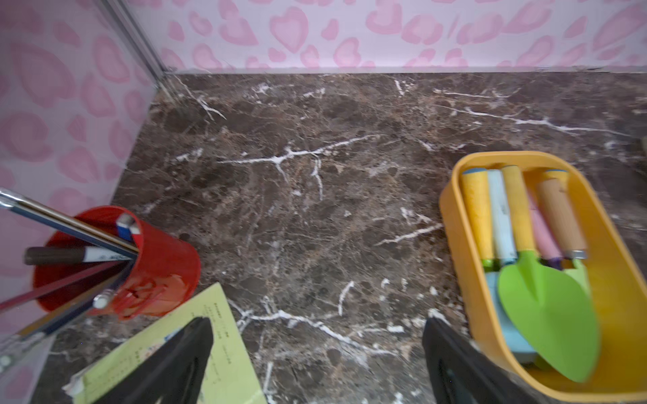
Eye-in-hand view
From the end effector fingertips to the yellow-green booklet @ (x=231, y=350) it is 23.1 centimetres.
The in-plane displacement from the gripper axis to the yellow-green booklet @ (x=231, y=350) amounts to 10.0 centimetres to the left and 18.1 centimetres down.
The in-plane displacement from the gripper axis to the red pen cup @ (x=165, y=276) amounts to 16.0 centimetres to the left and 8.7 centimetres down.
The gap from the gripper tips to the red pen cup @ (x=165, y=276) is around 21.7 centimetres.
